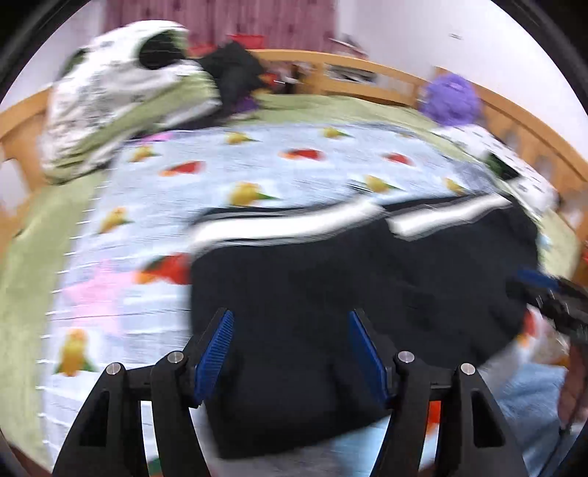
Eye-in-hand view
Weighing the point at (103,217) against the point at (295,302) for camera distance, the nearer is the point at (295,302).
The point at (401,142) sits 53 cm from the camera.
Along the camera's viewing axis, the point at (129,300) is 21 cm out.
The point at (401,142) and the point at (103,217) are 75 cm apart.
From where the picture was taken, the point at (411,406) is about 5 cm away.
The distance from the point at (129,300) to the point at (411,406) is 28 cm.
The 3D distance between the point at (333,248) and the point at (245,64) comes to 74 cm.
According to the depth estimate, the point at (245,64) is 55 cm from the camera.
